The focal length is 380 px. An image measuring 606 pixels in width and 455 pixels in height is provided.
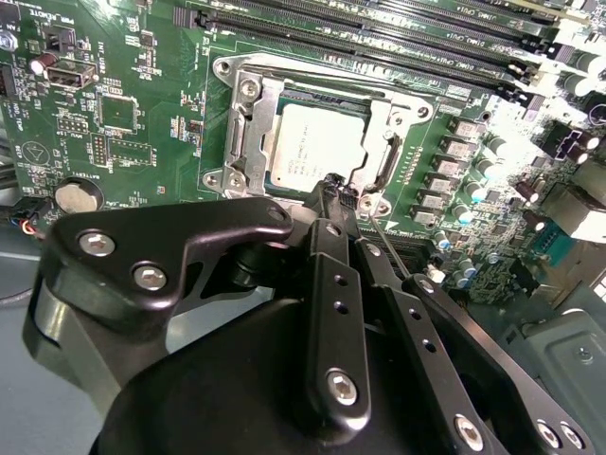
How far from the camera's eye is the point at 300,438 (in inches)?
2.37

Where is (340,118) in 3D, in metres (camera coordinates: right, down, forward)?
(0.018, -0.049, 0.171)

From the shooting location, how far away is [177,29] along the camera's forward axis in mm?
153

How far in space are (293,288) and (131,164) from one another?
0.424ft

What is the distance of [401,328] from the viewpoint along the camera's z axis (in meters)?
0.09

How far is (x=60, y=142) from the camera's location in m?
0.18

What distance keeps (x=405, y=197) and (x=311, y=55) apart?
0.09 meters

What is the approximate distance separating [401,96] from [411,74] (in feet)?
0.03

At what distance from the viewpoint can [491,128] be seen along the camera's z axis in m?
0.18

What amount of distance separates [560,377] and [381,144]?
0.485 ft

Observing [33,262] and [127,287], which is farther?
[33,262]

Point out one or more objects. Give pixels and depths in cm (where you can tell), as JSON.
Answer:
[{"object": "thin metal rod", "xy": [391, 249]}, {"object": "cpu cover", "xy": [258, 128], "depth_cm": 17.1}]

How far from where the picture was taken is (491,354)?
95mm

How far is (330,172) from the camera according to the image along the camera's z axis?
185 millimetres

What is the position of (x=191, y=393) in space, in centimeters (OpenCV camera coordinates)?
(-1.8, 2.7, 5.9)

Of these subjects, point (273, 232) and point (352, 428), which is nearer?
point (352, 428)

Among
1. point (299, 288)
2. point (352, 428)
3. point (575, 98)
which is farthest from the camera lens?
point (575, 98)

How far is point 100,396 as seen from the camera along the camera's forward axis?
0.06m
